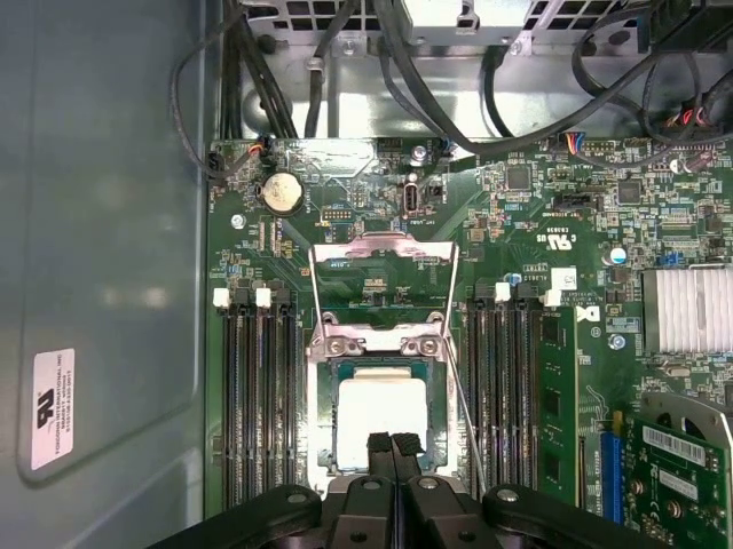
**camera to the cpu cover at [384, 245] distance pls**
9.3 in

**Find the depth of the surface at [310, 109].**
10.0 in

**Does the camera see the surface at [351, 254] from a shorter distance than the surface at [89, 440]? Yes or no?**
No

